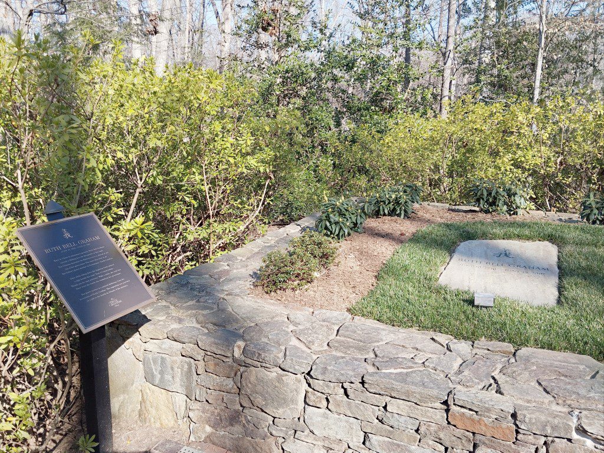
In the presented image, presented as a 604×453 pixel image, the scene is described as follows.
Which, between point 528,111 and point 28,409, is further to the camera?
point 528,111

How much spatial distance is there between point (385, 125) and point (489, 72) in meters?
8.81

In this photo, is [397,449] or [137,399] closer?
[397,449]

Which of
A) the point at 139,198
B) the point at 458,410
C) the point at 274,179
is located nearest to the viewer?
the point at 458,410

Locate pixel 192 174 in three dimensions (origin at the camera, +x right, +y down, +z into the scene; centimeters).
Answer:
(-113, -54, 451)

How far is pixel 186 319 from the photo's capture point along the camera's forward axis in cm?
340

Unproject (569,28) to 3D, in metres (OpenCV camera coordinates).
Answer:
(8.93, -6.61, 14.58)

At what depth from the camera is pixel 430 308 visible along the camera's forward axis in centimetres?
337

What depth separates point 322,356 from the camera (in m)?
2.85

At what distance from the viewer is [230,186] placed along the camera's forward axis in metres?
5.04

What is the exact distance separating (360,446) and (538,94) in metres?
13.1

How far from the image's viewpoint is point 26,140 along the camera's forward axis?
2.72 meters

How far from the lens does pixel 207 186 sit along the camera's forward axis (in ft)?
15.9

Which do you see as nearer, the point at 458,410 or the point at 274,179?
the point at 458,410

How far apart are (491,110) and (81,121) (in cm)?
621

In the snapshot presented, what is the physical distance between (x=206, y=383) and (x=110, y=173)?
2.21m

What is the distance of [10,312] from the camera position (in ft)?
8.89

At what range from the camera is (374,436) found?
105 inches

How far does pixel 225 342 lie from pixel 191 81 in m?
2.43

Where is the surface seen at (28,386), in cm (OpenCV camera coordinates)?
(-189, 110, 301)

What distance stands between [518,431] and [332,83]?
8.31 m

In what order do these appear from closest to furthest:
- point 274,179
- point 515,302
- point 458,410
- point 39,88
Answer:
point 458,410
point 39,88
point 515,302
point 274,179

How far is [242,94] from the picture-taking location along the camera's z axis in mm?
5031
